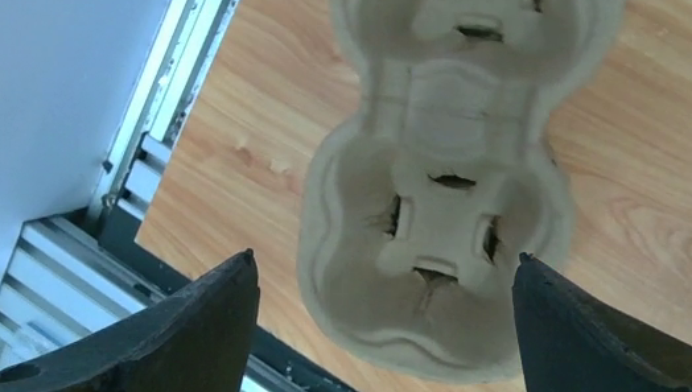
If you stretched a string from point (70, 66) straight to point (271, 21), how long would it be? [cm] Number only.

12

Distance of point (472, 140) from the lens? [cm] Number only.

21

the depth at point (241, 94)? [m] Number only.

0.32

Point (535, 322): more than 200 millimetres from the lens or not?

no

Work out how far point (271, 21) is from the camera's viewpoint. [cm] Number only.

31

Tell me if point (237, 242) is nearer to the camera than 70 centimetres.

yes

